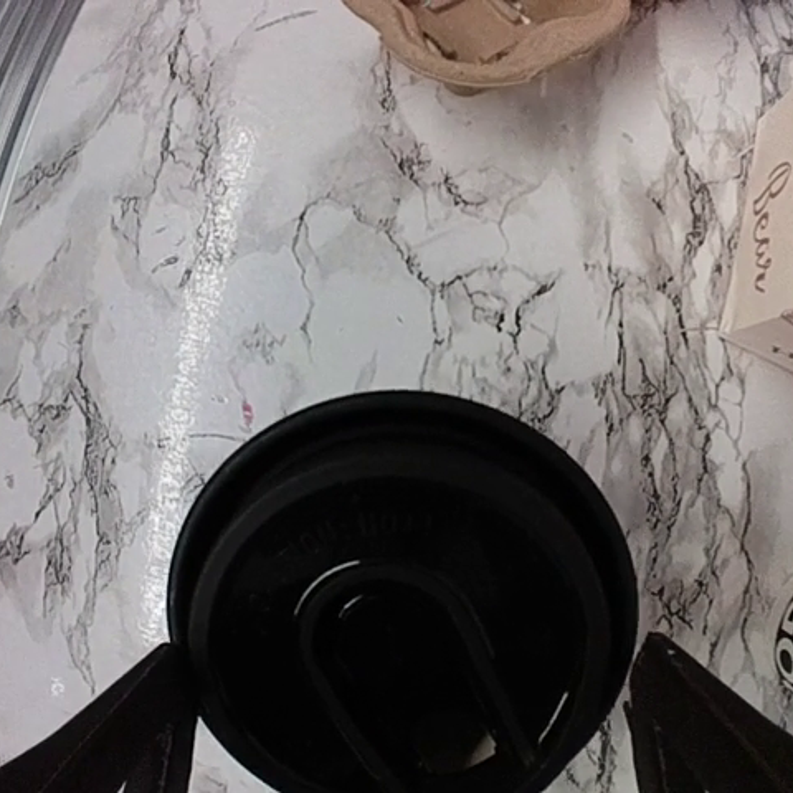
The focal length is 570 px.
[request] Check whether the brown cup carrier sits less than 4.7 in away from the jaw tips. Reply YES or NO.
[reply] NO
